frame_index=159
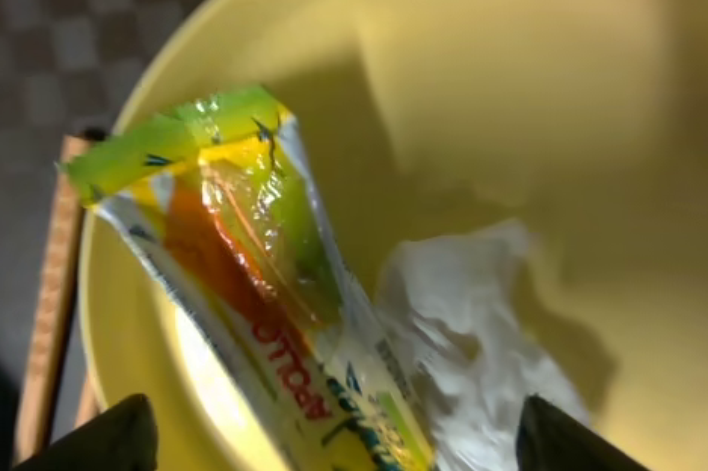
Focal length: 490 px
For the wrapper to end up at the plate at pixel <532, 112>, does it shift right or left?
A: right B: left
A
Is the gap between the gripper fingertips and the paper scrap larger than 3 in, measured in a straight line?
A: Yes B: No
B
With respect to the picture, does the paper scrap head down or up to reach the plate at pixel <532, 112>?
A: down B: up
B
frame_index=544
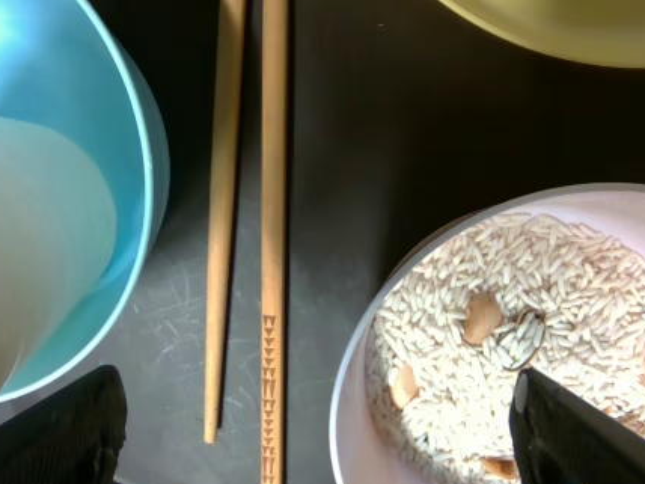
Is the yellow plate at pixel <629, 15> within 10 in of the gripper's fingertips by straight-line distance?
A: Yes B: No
A
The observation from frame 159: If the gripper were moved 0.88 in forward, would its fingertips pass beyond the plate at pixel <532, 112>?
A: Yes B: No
B
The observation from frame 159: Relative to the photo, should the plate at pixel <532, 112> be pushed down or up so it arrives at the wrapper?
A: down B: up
A
